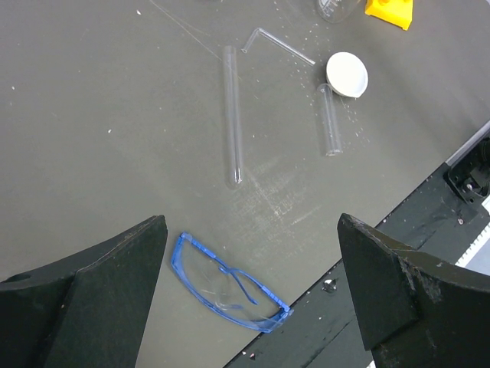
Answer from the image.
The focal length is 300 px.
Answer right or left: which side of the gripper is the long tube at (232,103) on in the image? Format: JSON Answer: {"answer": "left"}
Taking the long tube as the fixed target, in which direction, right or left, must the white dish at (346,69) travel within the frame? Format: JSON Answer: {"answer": "left"}
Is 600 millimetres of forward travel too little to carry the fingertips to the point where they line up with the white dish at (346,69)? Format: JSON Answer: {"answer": false}
